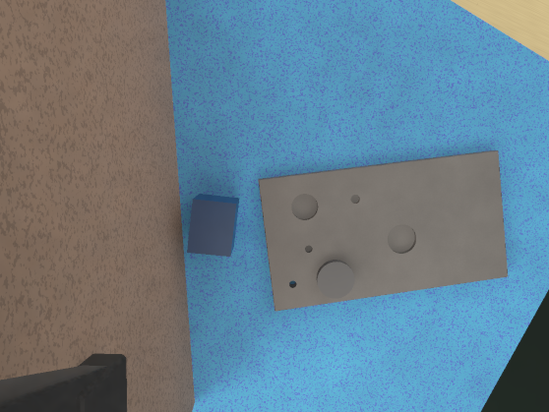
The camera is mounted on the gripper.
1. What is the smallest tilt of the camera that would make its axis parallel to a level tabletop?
Approximately 82 deg
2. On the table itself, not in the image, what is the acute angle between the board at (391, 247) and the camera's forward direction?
Approximately 87 deg
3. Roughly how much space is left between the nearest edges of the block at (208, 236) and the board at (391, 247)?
Approximately 0.6 in
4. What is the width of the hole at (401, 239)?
Approximately 0.9 in
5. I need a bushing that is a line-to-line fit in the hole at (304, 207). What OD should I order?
Approximately 0.8 in
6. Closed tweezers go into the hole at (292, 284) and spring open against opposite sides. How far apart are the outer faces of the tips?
Approximately 0.2 in
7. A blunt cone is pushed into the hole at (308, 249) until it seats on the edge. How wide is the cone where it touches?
Approximately 0.2 in
